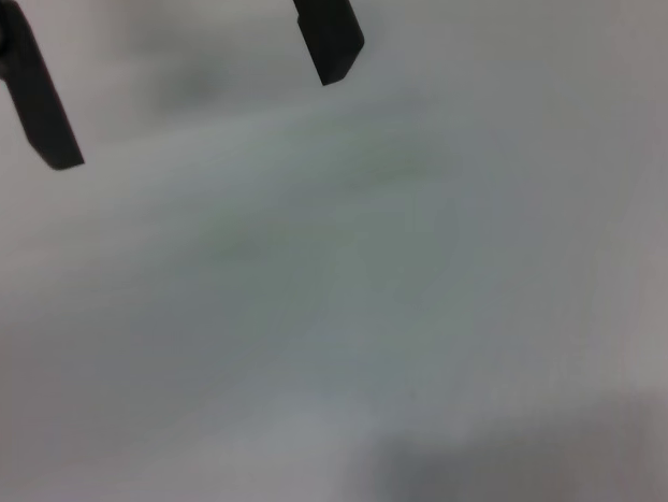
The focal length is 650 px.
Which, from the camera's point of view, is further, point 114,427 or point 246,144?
point 246,144

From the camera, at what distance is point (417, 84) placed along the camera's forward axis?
0.788ft

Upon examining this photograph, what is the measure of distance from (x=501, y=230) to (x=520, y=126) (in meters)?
0.040

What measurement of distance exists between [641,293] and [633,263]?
0.010 meters

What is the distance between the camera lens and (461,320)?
212mm

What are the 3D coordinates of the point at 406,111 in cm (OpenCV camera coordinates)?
(2.6, -5.1, 23.8)

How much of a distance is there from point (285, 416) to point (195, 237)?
0.070 metres

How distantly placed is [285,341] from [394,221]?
0.055 metres

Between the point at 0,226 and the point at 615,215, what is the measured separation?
0.216 meters

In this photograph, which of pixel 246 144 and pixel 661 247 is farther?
pixel 246 144

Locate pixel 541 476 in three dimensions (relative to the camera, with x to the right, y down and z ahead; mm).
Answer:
(62, 68, 196)

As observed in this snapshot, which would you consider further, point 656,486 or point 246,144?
point 246,144

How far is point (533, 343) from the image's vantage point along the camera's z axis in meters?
0.208

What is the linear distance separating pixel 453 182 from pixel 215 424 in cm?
11.4

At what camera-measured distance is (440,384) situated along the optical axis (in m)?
0.207

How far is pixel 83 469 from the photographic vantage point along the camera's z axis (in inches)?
8.27

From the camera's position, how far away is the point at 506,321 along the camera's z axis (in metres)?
0.211

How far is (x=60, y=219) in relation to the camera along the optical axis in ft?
0.779

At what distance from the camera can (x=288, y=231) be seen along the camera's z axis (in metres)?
0.228

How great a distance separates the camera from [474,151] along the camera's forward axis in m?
0.230

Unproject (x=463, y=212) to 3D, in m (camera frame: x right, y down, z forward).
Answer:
(0.045, -0.013, 0.224)
